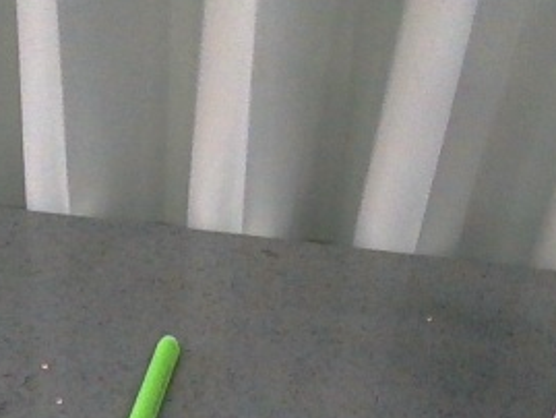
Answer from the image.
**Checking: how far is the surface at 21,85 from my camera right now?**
0.650 metres

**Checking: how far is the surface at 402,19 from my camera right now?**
0.638 metres

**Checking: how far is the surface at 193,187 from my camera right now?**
0.705 metres

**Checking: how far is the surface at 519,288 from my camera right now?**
0.687 metres

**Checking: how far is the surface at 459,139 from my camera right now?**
0.671 metres

